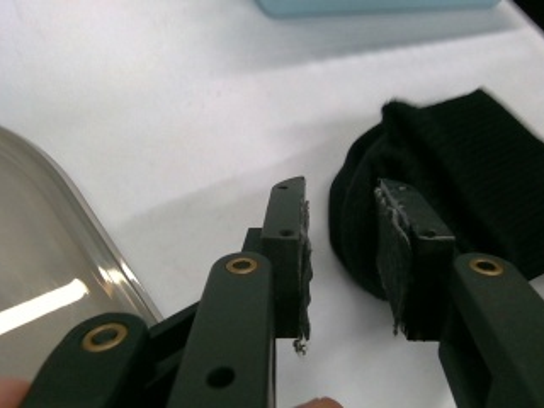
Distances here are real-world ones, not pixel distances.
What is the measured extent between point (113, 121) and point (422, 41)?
209mm

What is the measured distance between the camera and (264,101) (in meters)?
0.164

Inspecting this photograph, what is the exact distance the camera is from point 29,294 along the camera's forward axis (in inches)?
3.91

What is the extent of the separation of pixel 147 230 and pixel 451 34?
26.4 cm

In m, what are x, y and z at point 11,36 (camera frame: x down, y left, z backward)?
(-0.058, 0.090, -0.135)

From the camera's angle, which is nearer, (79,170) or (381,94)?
(79,170)

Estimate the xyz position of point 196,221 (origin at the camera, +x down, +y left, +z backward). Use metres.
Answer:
(0.006, 0.025, -0.127)

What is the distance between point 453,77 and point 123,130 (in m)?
0.209

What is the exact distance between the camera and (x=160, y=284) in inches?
4.45

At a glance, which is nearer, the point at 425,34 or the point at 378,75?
the point at 378,75

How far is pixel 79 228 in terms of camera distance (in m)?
0.111

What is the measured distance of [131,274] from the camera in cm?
11.1

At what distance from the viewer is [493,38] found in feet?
0.962

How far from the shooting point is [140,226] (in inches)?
4.70

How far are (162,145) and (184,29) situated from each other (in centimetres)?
6.4

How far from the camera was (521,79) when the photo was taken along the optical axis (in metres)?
0.276

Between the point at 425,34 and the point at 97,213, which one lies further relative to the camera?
the point at 425,34

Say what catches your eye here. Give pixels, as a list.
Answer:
- sock (487,170)
